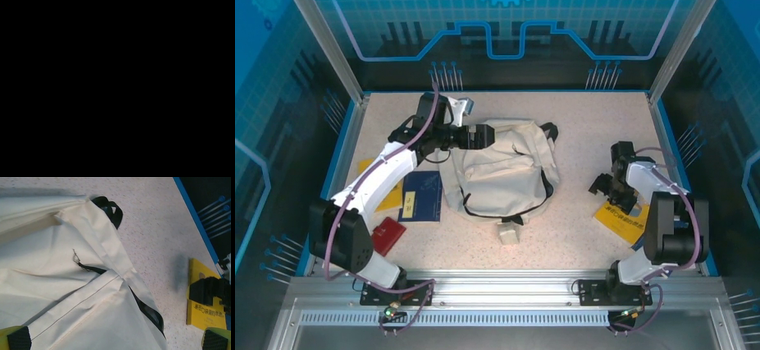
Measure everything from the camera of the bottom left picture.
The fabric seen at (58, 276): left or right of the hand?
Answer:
My answer: left.
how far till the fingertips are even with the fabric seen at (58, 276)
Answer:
About 0.17 metres, forward only.
